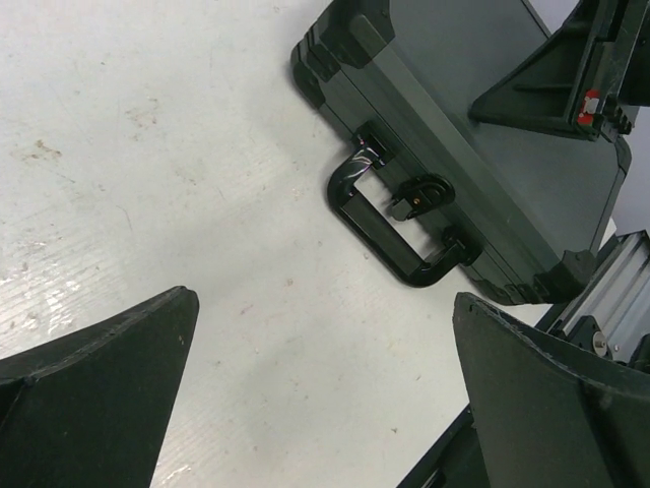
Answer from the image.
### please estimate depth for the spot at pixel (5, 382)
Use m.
about 0.069 metres

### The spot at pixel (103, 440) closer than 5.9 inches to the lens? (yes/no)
yes

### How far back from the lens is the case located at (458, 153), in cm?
about 33.5 centimetres

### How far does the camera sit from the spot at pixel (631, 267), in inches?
about 24.2 inches

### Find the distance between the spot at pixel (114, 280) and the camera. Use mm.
about 289 millimetres

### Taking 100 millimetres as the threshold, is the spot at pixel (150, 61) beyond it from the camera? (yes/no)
yes

